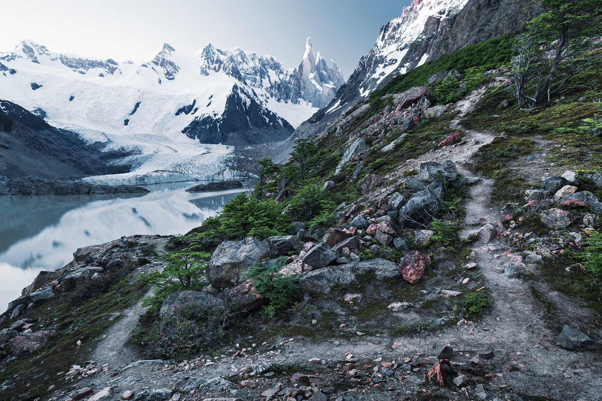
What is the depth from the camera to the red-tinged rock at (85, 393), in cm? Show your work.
Opposite edges: (74, 398), (92, 389)
True span parallel to the image plane ≈ 40.9 cm
Span in the image = √((92 − 74)² + (398 − 389)²) = 20 px
Focal length ≈ 240 px
Distance from the camera = focal length × true span ÷ span in the image = 240 × 40.9 ÷ 20 = 490.8 cm
